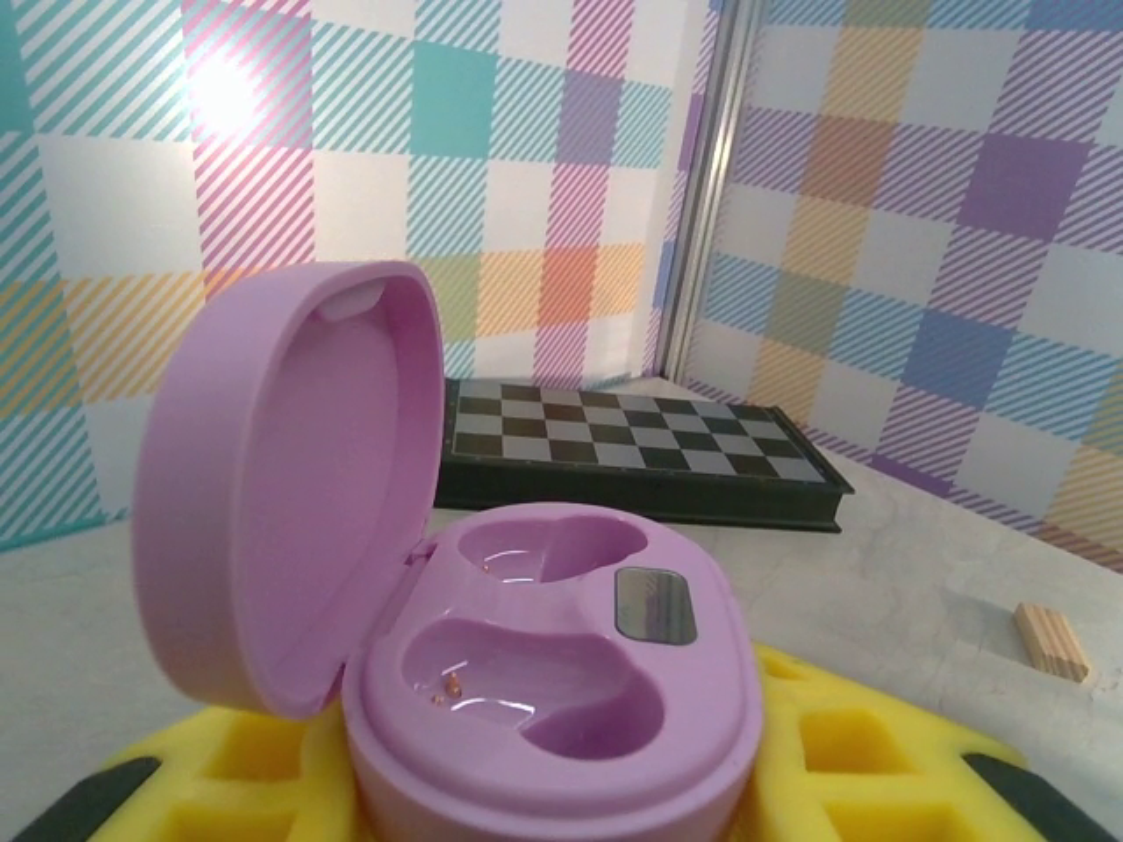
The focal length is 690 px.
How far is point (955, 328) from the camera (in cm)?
72.2
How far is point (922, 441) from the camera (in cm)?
76.9
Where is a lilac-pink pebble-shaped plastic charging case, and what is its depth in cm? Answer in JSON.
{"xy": [539, 665], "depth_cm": 7.0}
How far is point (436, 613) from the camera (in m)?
0.07
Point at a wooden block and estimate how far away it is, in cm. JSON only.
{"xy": [1055, 649], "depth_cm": 46.2}
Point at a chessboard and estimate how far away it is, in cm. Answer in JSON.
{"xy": [653, 456], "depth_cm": 59.4}
